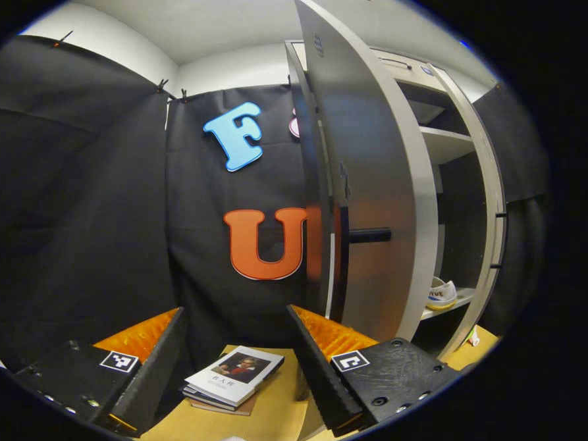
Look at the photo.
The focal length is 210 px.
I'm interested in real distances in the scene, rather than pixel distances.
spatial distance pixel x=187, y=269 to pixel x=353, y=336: 32 inches.
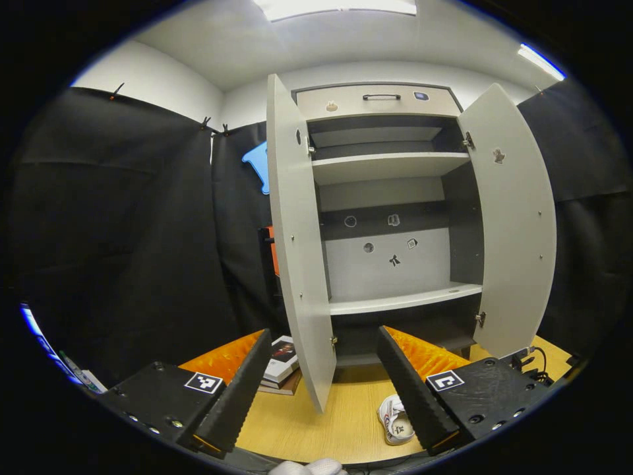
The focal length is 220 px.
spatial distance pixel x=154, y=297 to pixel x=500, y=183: 45 inches.
